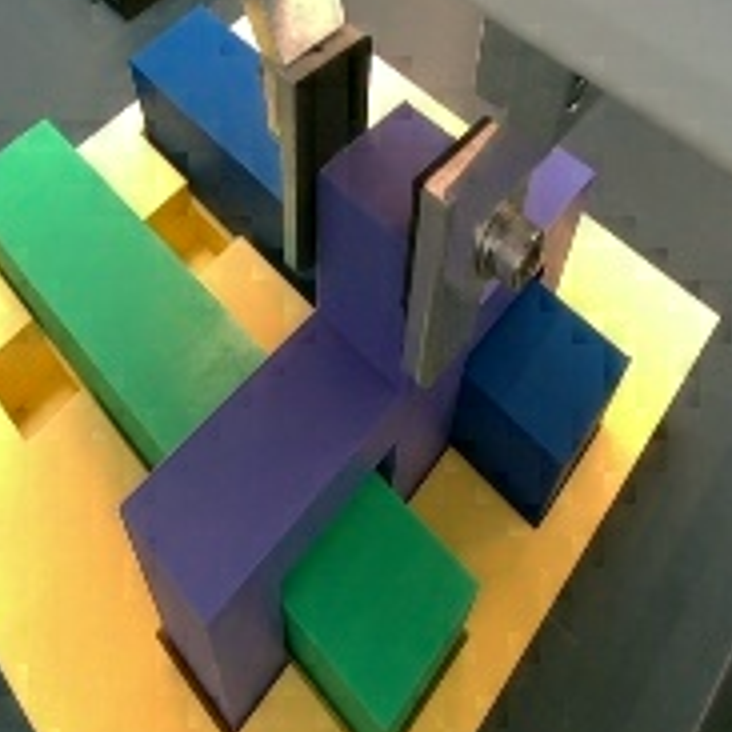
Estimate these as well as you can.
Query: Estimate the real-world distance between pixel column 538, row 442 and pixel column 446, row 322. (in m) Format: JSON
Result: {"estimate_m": 0.059}
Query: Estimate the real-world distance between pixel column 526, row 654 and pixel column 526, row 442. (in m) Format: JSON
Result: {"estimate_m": 0.082}
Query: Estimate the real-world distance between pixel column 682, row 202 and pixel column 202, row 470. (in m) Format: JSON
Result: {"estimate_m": 0.286}
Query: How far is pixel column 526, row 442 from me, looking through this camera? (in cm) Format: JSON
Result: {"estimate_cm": 17.9}
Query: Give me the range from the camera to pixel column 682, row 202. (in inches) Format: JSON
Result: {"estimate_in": 13.1}
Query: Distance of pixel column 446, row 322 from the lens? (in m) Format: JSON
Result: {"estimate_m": 0.132}
